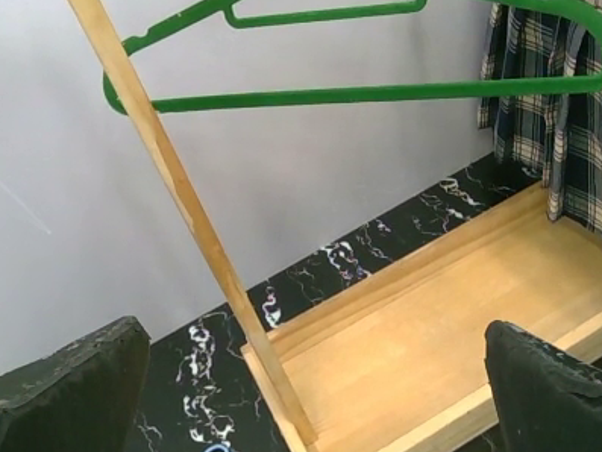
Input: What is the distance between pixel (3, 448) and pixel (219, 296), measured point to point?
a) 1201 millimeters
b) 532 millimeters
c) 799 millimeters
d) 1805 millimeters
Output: c
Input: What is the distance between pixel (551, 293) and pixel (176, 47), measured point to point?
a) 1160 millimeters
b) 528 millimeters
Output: b
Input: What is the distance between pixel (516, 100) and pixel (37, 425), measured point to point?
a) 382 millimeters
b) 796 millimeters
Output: b
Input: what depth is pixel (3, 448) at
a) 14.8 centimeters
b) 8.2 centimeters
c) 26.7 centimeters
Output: b
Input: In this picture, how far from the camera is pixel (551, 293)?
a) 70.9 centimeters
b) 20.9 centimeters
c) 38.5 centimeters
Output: a
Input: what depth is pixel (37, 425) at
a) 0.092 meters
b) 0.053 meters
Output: a
